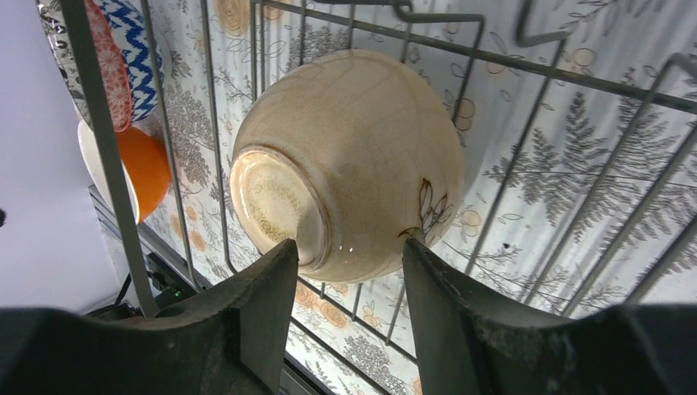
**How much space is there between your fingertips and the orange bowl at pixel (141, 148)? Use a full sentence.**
The orange bowl at pixel (141, 148) is located 31.8 cm from the end effector's fingertips.

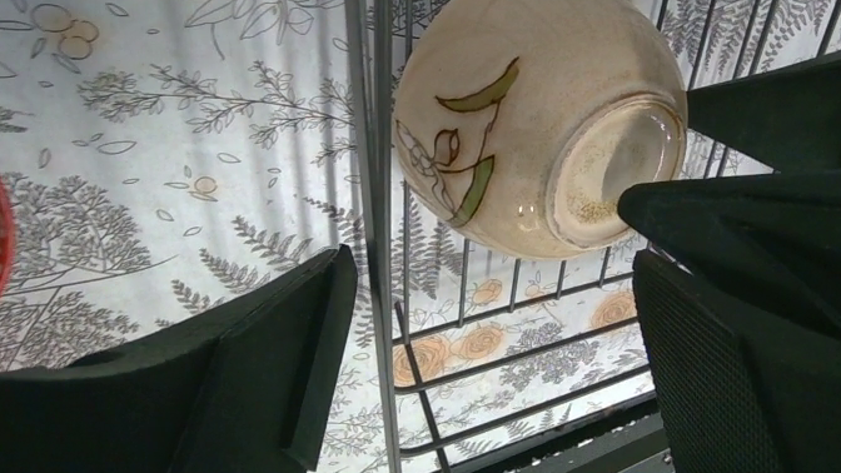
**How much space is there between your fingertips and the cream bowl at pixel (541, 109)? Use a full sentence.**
The cream bowl at pixel (541, 109) is located 4.6 cm from the end effector's fingertips.

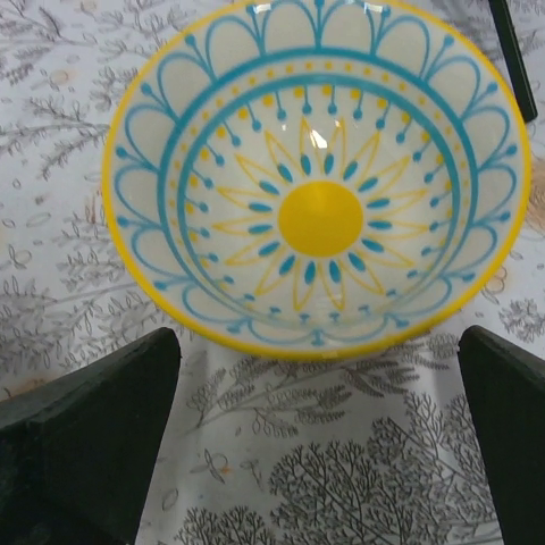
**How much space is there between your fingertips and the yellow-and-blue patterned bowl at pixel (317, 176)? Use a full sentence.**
The yellow-and-blue patterned bowl at pixel (317, 176) is located 6.5 cm from the end effector's fingertips.

